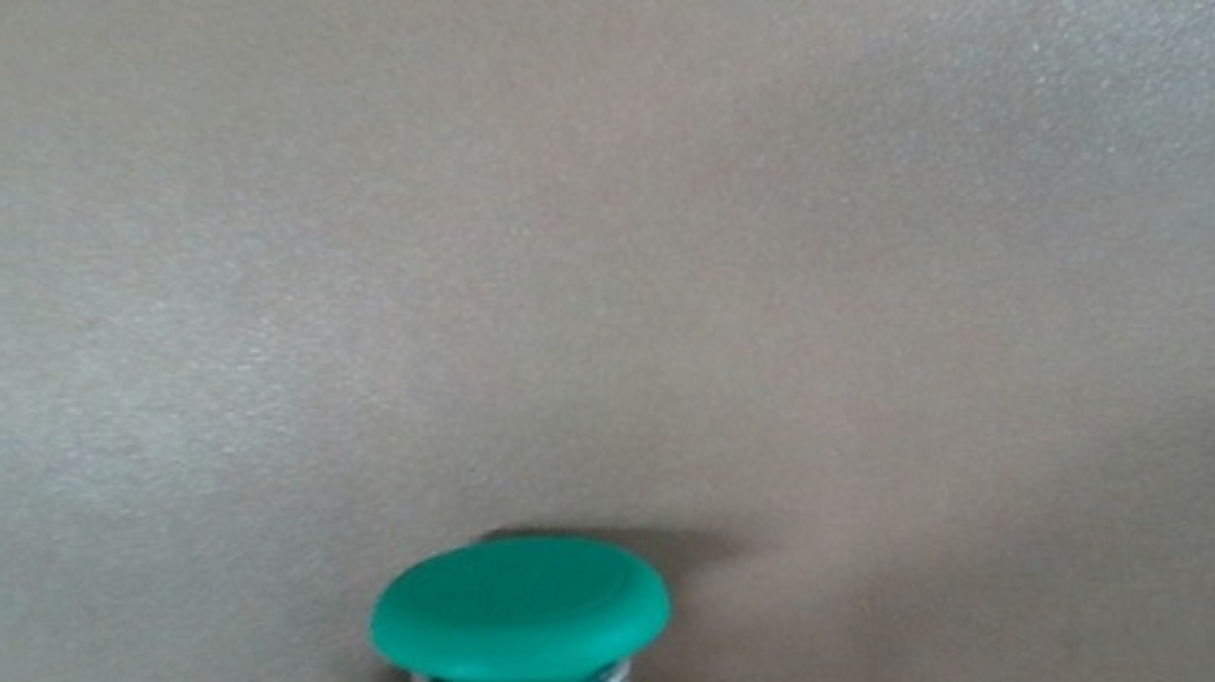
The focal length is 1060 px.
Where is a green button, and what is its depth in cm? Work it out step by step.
Pixel: (514, 623)
Endpoints: (372, 623), (664, 623)
Size in pixels = 664 − 372 = 292 px
True size ≈ 3.7 cm
Distance from the camera = focal length × true size / size in pixels = 1060 × 3.7 / 292 = 13.4 cm
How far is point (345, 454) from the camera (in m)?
0.158
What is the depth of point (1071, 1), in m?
0.146
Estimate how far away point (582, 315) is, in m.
0.154
